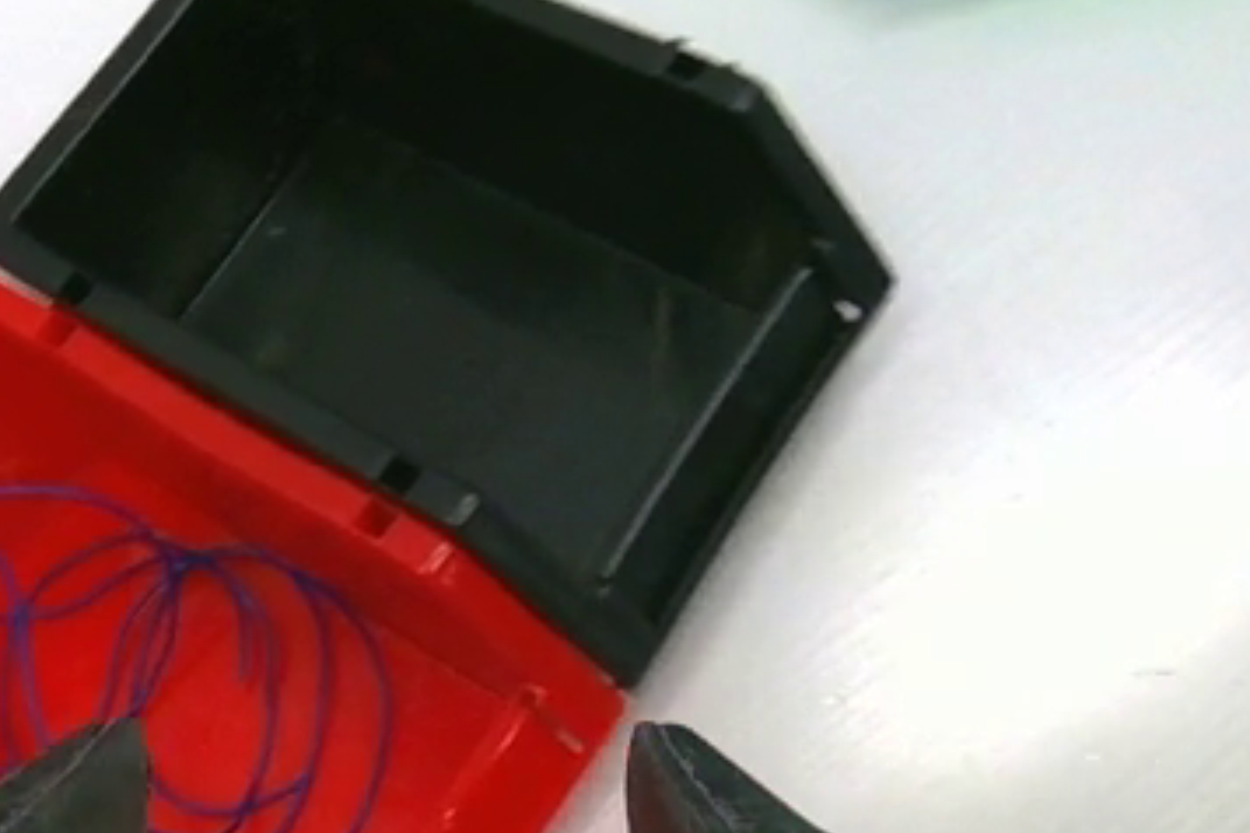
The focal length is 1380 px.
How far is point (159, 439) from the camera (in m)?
0.305
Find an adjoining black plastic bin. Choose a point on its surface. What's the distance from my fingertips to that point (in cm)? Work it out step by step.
Where the fingertips would meet: at (383, 746), depth ~ 14.9 cm
Adjoining black plastic bin: at (509, 253), depth ~ 37.4 cm
Forward = object depth - fingertip depth = 37.4 - 14.9 = 22.5 cm
Right of the fingertips ~ 2.6 cm
Down from the fingertips ~ -11.0 cm
Total distance = sqrt(forward**2 + right**2 + down**2) = sqrt(22.5**2 + 2.6**2 + (-11.0)**2) = 25.2 cm
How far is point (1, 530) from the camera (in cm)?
35.5
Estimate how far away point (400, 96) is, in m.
0.364
